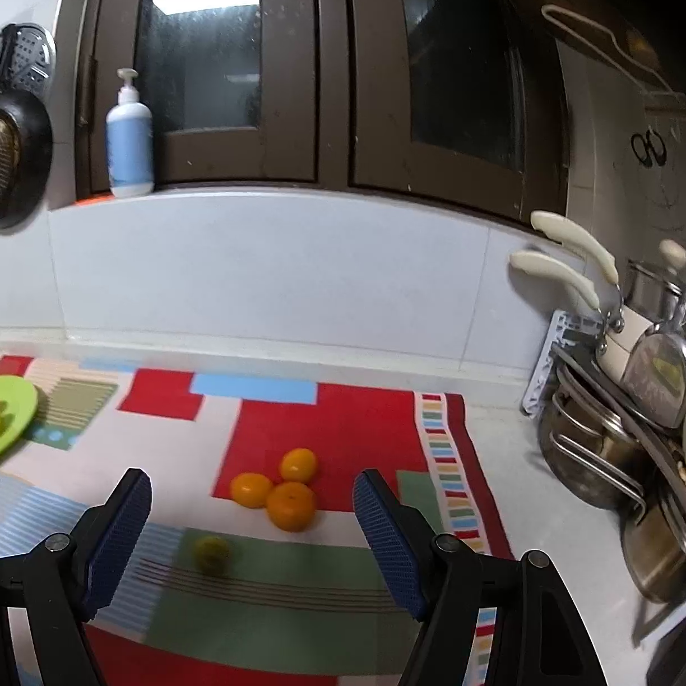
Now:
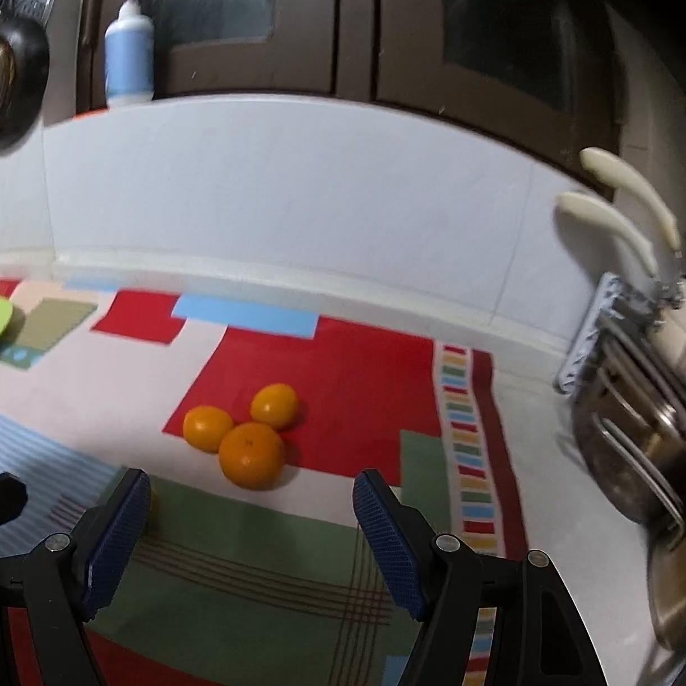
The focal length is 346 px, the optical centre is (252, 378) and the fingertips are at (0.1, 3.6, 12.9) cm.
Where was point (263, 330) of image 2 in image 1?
[272, 400]
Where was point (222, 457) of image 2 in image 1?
[269, 510]
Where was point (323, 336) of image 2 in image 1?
[324, 400]
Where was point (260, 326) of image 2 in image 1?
[269, 397]
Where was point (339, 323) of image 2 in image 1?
[336, 387]
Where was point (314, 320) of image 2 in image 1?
[314, 387]
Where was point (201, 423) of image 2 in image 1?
[247, 487]
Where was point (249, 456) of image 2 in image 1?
[291, 508]
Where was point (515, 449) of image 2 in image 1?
[490, 470]
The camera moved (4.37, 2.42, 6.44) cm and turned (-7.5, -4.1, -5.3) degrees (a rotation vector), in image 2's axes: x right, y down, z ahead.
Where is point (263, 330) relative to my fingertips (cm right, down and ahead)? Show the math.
Match in image 1: (272, 400)
Lens distortion: small
Corrected for the turn = (272, 400) rotated by (7.5, 4.1, 5.3) degrees = (297, 358)
Disparity in x = 297 - 263 = 34 px
Pixels from centre = 297 - 252 = 45 px
Depth = (focal length · move right - pixels from centre · move ahead) / disparity = (346 · 4.37 - 45 · 6.44) / 34 = (1512.02 - 289.8) / 34 = 1222.22 / 34 = 35.9 cm
Right of the camera = (x - centre x) · depth / focal length = (263 - 252) · 35.9 / 346 = 1.1 cm
Down from the camera = (y - centre y) · depth / focal length = (330 - 378) · 35.9 / 346 = -5.0 cm
From the fingertips = (right, down, depth) - fingertips = (1.1, -5.0, 35.9) - (0.1, 3.6, 12.9) = (1.0, -8.6, 23.0) cm
Between the fingers? no
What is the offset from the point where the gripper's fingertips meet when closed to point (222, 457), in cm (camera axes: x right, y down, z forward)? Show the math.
Match in image 1: (269, 510)
Lens distortion: small
Corrected for the turn = (269, 510) rotated by (7.5, 4.1, 5.3) degrees = (283, 463)
Disparity in x = 283 - 222 = 61 px
Pixels from centre = 283 - 252 = 31 px
Depth = (focal length · move right - pixels from centre · move ahead) / disparity = (346 · 4.37 - 31 · 6.44) / 61 = (1512.02 - 199.64) / 61 = 1312.38 / 61 = 21.5 cm
Right of the camera = (x - centre x) · depth / focal length = (222 - 252) · 21.5 / 346 = -1.9 cm
Down from the camera = (y - centre y) · depth / focal length = (457 - 378) · 21.5 / 346 = 4.9 cm
From the fingertips = (right, down, depth) - fingertips = (-1.9, 4.9, 21.5) - (0.1, 3.6, 12.9) = (-2.0, 1.3, 8.6) cm
Between the fingers? no
